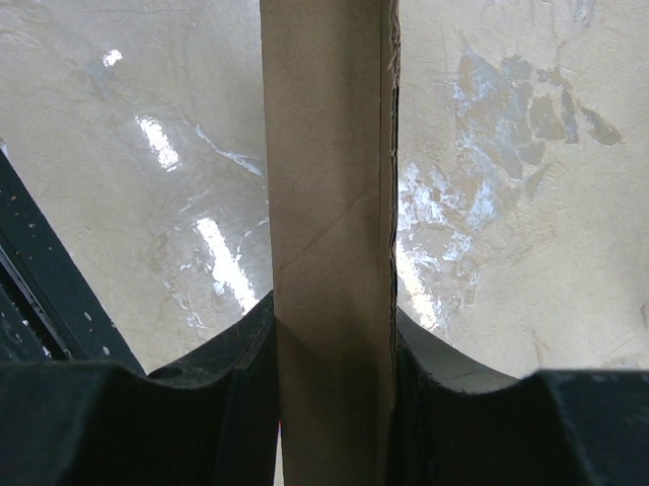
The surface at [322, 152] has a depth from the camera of 10.3 cm.
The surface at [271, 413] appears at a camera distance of 10.6 cm.
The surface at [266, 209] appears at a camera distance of 24.0 cm.
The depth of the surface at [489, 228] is 25.4 cm.
